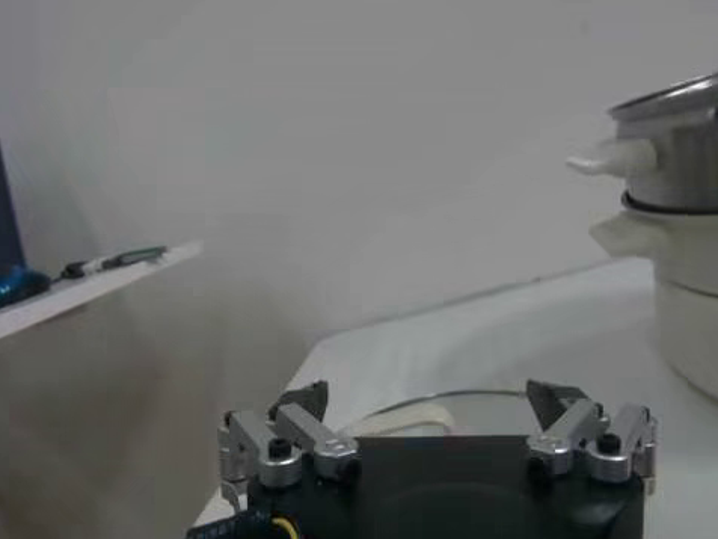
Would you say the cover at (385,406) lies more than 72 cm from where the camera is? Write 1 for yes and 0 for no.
0
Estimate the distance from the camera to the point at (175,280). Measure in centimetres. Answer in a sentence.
From the look of it, the point at (175,280) is 84.0 cm from the camera.
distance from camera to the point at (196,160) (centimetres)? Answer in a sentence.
The point at (196,160) is at a depth of 78.0 cm.
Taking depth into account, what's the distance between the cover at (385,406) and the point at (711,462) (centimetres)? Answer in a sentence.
As the crow flies, the cover at (385,406) to the point at (711,462) is 28.8 cm.
